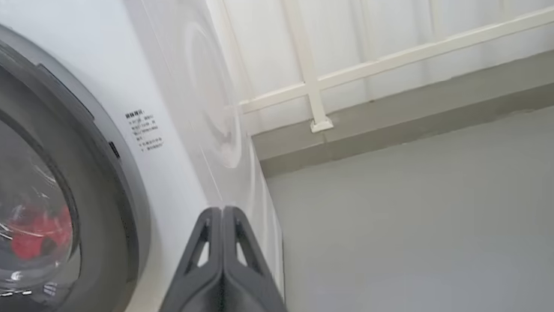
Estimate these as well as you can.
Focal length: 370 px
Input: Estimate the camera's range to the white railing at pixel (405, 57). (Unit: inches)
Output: Roughly 49.3 in.
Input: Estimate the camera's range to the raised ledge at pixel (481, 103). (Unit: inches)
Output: Roughly 46.1 in.
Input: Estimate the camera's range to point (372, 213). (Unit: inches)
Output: Roughly 37.3 in.
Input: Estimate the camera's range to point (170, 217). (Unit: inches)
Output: Roughly 17.4 in.
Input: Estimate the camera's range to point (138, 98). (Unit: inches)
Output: Roughly 14.9 in.
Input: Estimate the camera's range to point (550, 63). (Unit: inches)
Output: Roughly 49.3 in.
